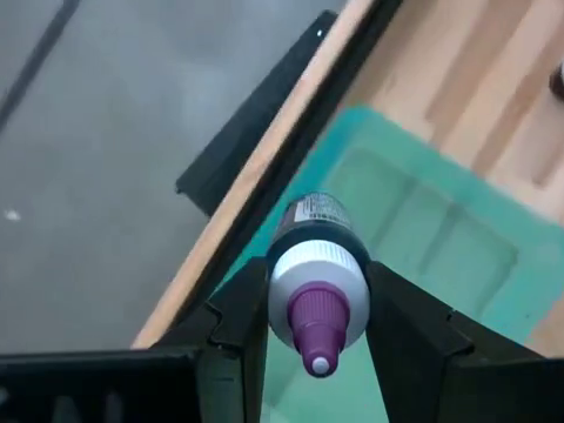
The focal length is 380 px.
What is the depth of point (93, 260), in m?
1.30
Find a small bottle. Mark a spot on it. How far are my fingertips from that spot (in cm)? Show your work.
Where the fingertips would meet: pixel (327, 281), depth ~ 11.0 cm
Small bottle: pixel (319, 294), depth ~ 8.9 cm
Ahead = object depth - fingertip depth = 8.9 - 11.0 = -2.1 cm
Right of the fingertips ~ -0.4 cm
Down from the fingertips ~ 0.0 cm
Straight-line distance = sqrt(ahead**2 + right**2 + down**2) = sqrt((-2.1)**2 + (-0.4)**2 + 0.0**2) = 2.1 cm
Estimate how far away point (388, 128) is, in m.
0.34
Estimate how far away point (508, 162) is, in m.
0.32
